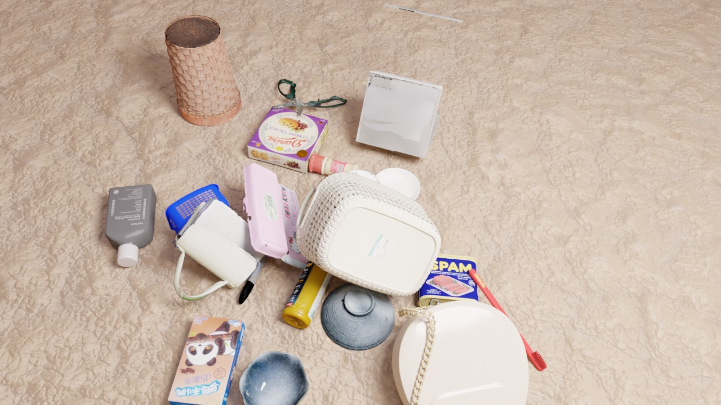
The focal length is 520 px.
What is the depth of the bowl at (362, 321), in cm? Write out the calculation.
Opposite edges: (320, 317), (395, 317)
Real size ≈ 13.4 cm
Size in the image = 395 - 320 = 75 px
Distance from the camera = focal length × real size / size in the image = 520 × 13.4 / 75 = 92.9 cm
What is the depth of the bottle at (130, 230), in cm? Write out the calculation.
Opposite edges: (133, 185), (126, 267)
Real size ≈ 16.2 cm
Size in the image = √((133 - 126)² + (267 - 185)²) = 82 px
Distance from the camera = focal length × real size / size in the image = 520 × 16.2 / 82 = 102.7 cm
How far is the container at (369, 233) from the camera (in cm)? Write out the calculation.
Opposite edges: (296, 233), (440, 234)
Real size ≈ 25.3 cm
Size in the image = √((440 - 296)² + (234 - 233)²) = 144 px
Distance from the camera = focal length × real size / size in the image = 520 × 25.3 / 144 = 91.4 cm
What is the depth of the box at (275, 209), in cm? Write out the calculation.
Opposite edges: (248, 164), (303, 268)
Real size ≈ 22.9 cm
Size in the image = √((303 - 248)² + (268 - 164)²) = 118 px
Distance from the camera = focal length × real size / size in the image = 520 × 22.9 / 118 = 100.9 cm
